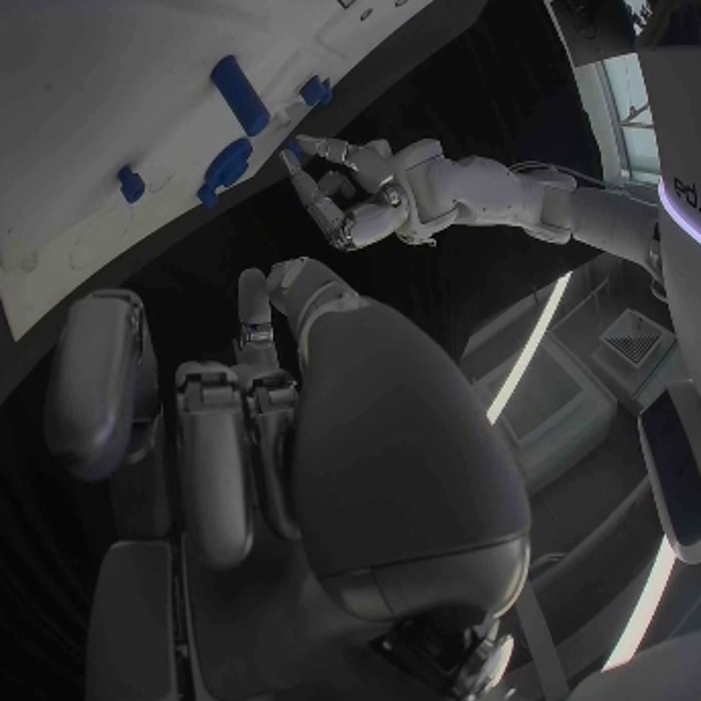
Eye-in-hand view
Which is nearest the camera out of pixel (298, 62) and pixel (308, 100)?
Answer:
pixel (298, 62)
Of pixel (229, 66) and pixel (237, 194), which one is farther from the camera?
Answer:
pixel (237, 194)
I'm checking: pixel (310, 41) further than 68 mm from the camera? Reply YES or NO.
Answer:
YES
